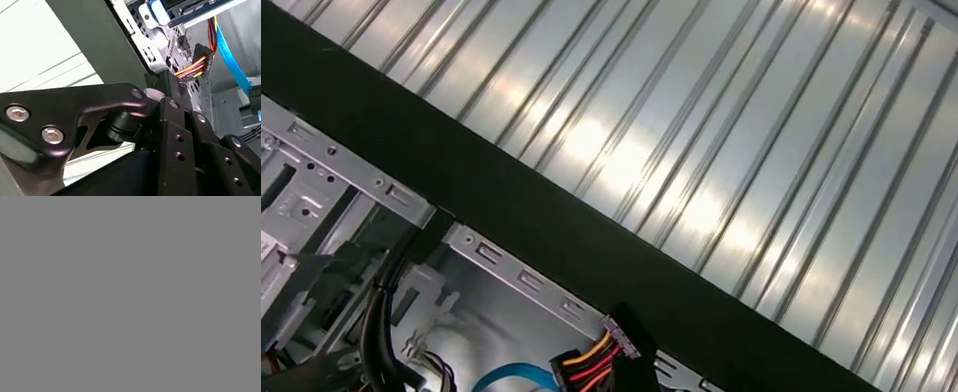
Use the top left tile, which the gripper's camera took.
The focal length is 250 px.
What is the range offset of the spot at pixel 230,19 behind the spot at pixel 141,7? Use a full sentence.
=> From the viewpoint, the spot at pixel 230,19 is farther than the spot at pixel 141,7 by approximately 141 millimetres.
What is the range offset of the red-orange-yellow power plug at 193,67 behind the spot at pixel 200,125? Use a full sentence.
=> From the viewpoint, the red-orange-yellow power plug at 193,67 is farther than the spot at pixel 200,125 by approximately 62 millimetres.
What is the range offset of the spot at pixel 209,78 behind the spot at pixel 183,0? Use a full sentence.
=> From the viewpoint, the spot at pixel 209,78 is farther than the spot at pixel 183,0 by approximately 191 millimetres.
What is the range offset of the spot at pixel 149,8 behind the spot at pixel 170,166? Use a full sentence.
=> From the viewpoint, the spot at pixel 149,8 is farther than the spot at pixel 170,166 by approximately 93 millimetres.
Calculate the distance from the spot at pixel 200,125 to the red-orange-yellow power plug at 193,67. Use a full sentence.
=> The spot at pixel 200,125 and the red-orange-yellow power plug at 193,67 sit about 72 millimetres from each other.
